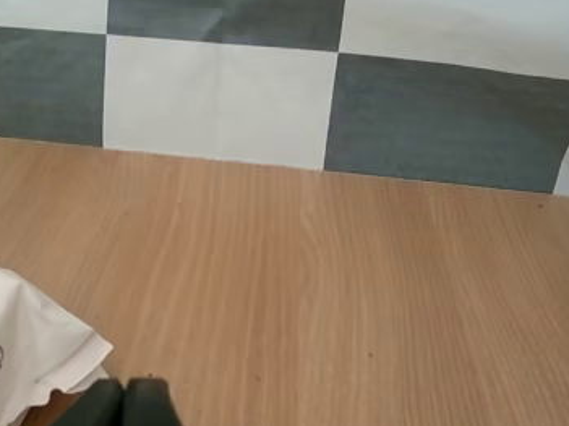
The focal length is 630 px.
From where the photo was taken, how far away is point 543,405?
294mm

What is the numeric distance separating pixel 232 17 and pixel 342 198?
0.140 m

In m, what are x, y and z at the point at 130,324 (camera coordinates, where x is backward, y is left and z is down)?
(-0.299, 0.075, 0.055)

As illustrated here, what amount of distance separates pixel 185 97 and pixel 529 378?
272 mm

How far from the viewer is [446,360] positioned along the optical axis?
1.013 feet

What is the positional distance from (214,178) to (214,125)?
4.2 cm

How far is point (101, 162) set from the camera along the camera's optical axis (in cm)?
42.3

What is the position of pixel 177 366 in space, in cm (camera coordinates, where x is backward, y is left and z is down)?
(-28.0, 4.9, 7.0)

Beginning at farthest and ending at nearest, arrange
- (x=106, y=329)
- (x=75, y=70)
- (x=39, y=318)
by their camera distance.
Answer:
(x=75, y=70) → (x=106, y=329) → (x=39, y=318)

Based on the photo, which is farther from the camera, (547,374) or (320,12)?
(320,12)

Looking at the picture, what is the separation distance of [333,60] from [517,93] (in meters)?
0.118

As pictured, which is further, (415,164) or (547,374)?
(415,164)

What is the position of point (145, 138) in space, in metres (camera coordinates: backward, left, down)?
(-0.440, 0.099, -0.053)

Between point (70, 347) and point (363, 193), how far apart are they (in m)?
0.247

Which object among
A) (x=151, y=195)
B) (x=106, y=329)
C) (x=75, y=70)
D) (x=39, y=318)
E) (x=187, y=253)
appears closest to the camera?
(x=39, y=318)

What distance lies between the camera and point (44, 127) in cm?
43.4

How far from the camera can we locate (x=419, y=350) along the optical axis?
31.2 centimetres

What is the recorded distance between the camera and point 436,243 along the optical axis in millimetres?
392

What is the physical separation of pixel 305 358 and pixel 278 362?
0.014 m

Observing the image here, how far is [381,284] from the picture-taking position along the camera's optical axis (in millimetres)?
352

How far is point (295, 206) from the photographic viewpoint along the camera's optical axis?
0.406m

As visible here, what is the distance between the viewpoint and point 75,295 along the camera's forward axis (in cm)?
31.0

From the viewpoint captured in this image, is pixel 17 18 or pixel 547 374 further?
pixel 17 18
